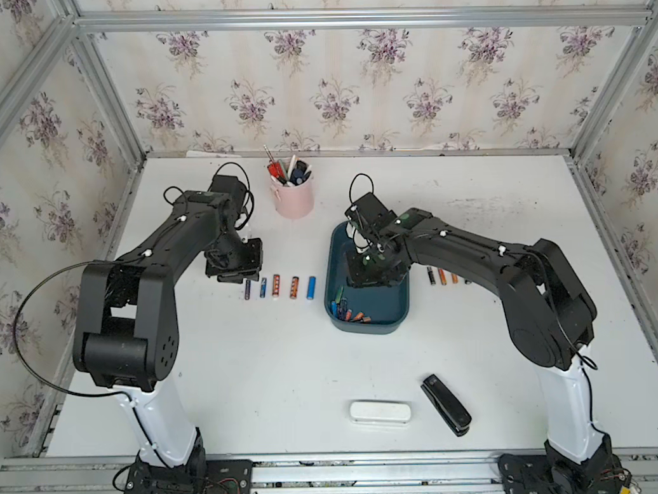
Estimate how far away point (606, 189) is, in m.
1.184
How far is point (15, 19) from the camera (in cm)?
81.7
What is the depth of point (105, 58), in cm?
104.4
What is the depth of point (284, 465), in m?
0.777
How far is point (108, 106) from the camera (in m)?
1.107
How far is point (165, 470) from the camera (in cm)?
61.8
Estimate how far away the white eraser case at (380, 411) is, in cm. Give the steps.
Edge pixels: (349, 411), (411, 411)
True size ≈ 10.7 cm
Size in the image = 411 - 349 = 62 px
Focal length ≈ 460 px
Distance from the camera = focal length × true size / size in the image = 460 × 10.7 / 62 = 79.4 cm
